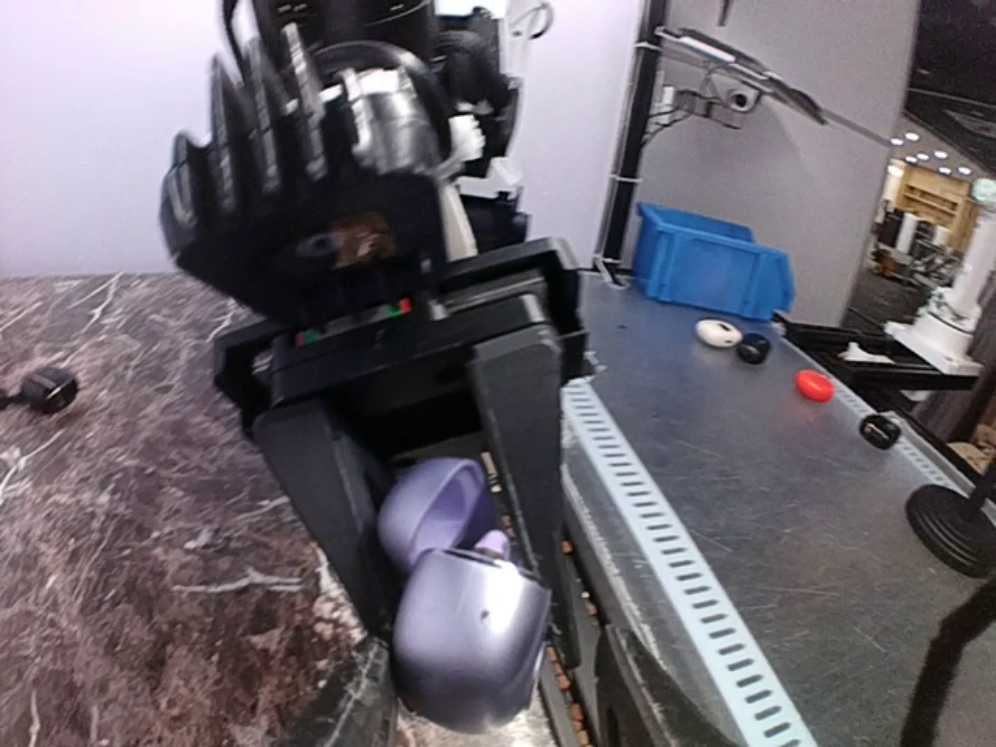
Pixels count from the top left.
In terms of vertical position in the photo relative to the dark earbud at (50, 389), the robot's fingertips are further down.
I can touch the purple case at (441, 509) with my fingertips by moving 0.010m to the left, 0.028m up and 0.013m forward.
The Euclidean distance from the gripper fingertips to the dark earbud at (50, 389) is 0.415m.
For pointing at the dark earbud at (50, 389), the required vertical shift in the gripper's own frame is down.
